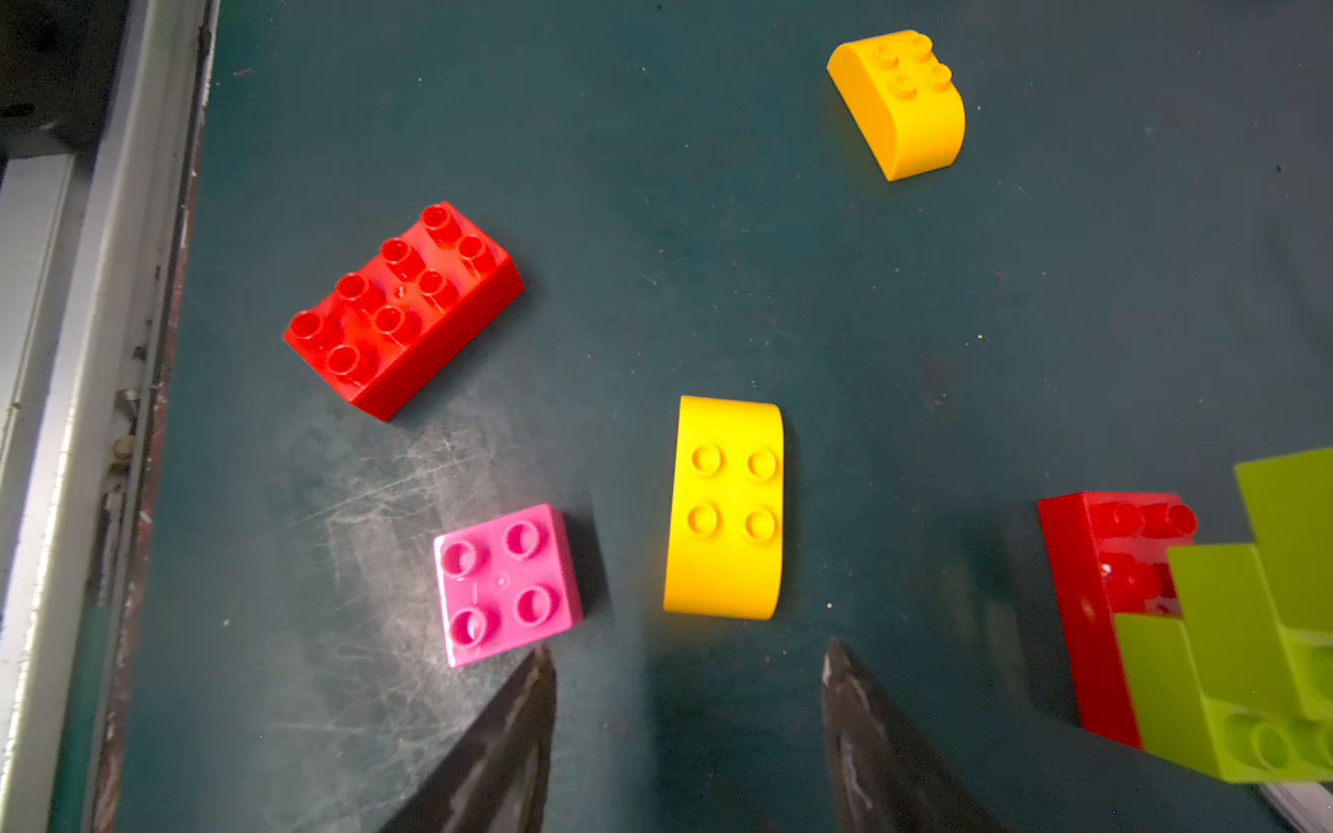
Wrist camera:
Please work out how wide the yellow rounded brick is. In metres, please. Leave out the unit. 0.032
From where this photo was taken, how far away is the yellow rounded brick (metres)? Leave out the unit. 0.133
